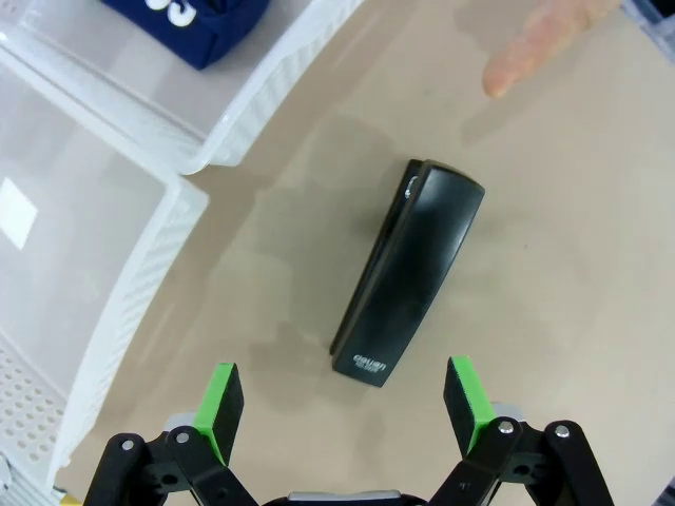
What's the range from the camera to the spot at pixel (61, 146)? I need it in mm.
204
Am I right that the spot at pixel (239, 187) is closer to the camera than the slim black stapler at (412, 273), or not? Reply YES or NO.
NO
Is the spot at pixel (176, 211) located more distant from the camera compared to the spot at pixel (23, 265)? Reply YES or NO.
NO
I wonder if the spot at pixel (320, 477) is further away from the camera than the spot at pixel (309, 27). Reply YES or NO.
YES
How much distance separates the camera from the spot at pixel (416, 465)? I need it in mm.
226
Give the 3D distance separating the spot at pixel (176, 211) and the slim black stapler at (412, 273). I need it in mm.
104
